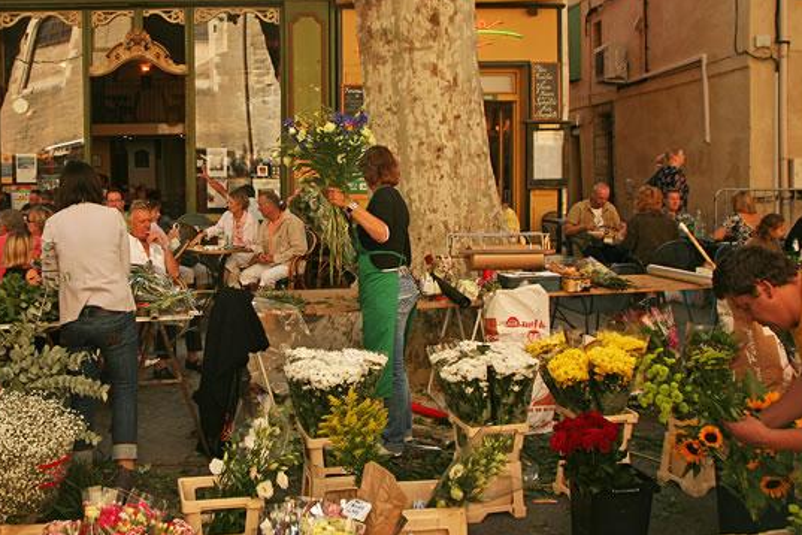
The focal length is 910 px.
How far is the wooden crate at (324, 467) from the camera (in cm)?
458.6
